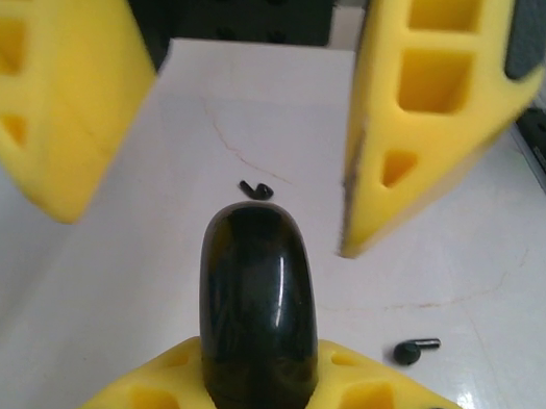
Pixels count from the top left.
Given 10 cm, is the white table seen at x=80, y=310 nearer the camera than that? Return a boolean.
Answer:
false
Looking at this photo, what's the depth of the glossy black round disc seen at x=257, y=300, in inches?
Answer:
2.5 in
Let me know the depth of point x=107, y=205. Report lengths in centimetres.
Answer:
33.6 cm
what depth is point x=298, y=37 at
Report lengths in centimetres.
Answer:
12.7 cm
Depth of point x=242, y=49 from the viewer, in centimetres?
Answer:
59.0 cm
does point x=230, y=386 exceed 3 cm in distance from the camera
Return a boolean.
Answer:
true
